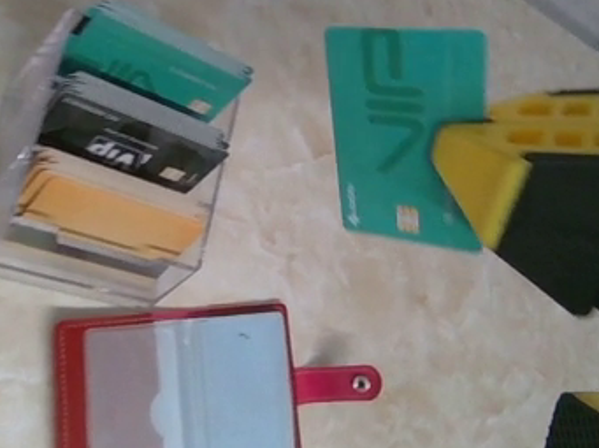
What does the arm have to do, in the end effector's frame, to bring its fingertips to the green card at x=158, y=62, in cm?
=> left: 2.5, then down: 2.8, then forward: 25.4
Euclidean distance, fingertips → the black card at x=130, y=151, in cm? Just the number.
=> 25.1
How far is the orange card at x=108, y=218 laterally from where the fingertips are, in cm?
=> left: 4.8
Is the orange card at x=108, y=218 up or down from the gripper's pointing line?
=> down
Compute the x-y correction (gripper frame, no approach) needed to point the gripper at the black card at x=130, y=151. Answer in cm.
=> left: 3.9, then down: 6.9
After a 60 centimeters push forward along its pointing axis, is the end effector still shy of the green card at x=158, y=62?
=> no
